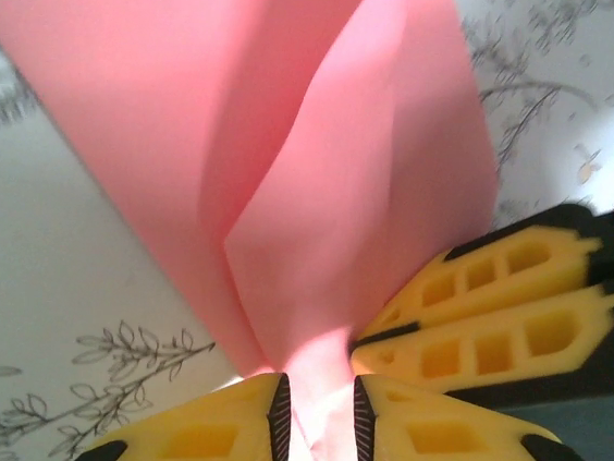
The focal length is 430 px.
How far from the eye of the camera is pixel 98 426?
3.45 inches

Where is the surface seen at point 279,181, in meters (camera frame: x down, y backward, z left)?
(-0.011, -0.094, 0.006)

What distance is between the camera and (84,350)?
3.28 inches

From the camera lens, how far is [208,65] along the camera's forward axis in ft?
0.278

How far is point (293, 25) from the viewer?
0.092 metres

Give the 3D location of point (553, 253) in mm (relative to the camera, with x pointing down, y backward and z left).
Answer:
(5, -95, -56)

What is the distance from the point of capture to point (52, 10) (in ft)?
0.232

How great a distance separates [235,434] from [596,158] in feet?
0.567

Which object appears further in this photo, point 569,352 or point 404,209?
point 404,209

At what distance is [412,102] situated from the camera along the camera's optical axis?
0.111m

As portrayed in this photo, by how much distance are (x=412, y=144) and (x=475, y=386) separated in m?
0.063

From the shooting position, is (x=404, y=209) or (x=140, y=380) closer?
(x=140, y=380)

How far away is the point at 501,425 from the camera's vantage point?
0.065 metres

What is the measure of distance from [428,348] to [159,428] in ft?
0.198

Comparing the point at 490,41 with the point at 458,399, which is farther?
the point at 490,41

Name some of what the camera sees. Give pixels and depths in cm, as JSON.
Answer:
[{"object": "thin salmon-pink folded paper sheet", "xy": [335, 172], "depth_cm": 10.1}, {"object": "pink paper", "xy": [323, 193], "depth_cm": 10.1}]

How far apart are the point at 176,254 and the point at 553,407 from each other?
0.076 m

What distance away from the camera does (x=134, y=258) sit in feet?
0.279
